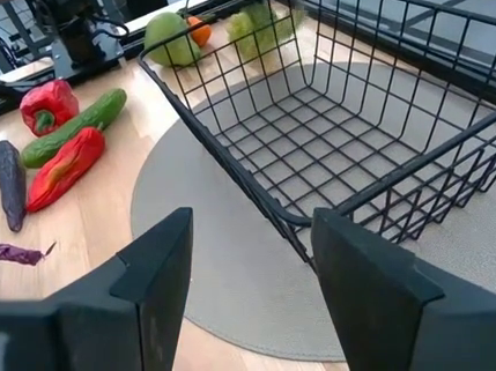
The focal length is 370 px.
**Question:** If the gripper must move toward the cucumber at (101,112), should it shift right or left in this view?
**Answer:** Left.

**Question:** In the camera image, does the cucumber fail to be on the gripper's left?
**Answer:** No.

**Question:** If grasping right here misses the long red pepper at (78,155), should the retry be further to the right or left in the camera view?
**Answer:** Left.

